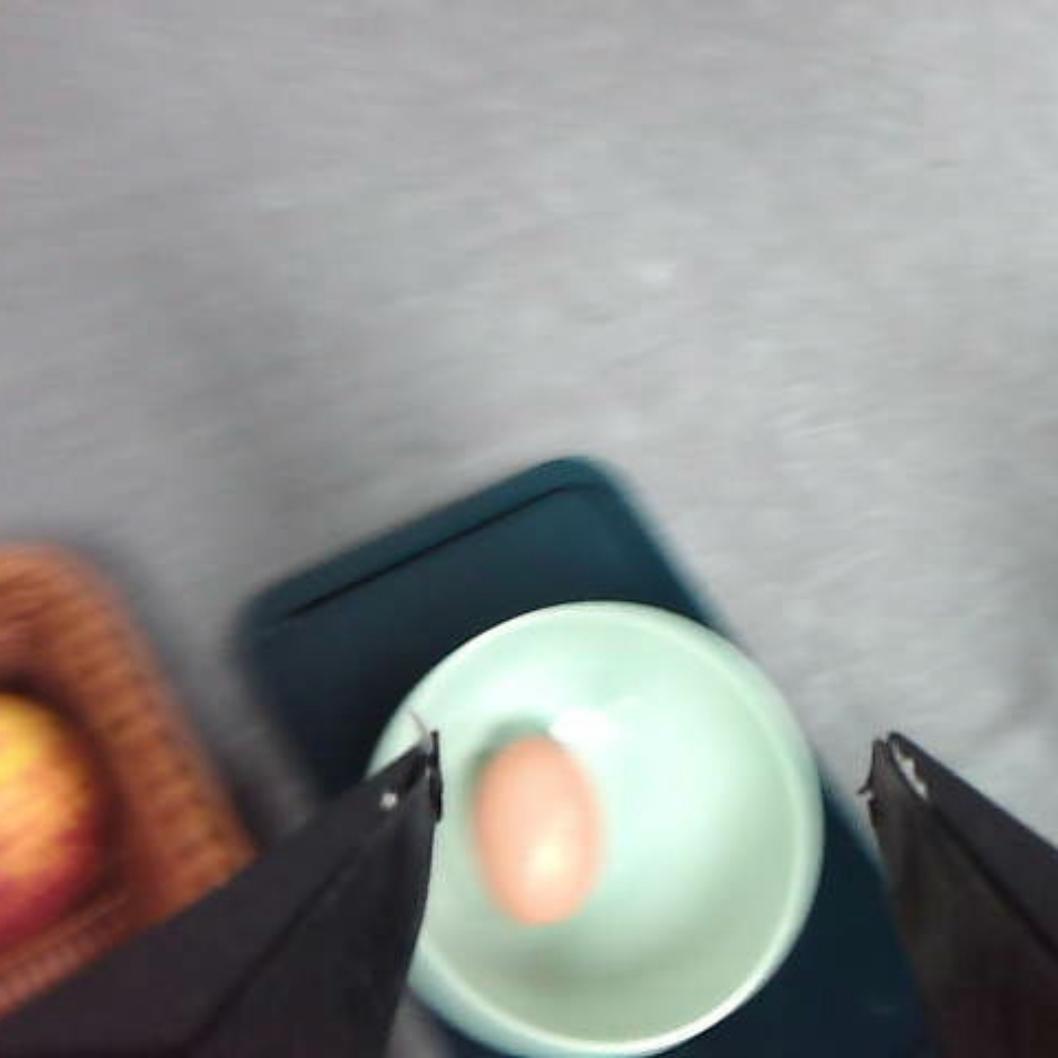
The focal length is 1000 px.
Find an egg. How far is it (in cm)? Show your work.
Location: (536, 799)
Edge pixels: (537, 737), (537, 924)
Size in the image = 924 - 737 = 187 px
True size ≈ 6.1 cm
Depth = focal length · true size / size in the image = 1000 · 6.1 / 187 = 32.6 cm
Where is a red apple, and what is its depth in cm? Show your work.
Location: (20, 794)
Edge pixels: (22, 697), (22, 940)
Size in the image = 940 - 697 = 243 px
True size ≈ 6.9 cm
Depth = focal length · true size / size in the image = 1000 · 6.9 / 243 = 28.4 cm
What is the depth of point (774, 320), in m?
0.48
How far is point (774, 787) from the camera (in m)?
0.33
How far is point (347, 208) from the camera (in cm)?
46.8
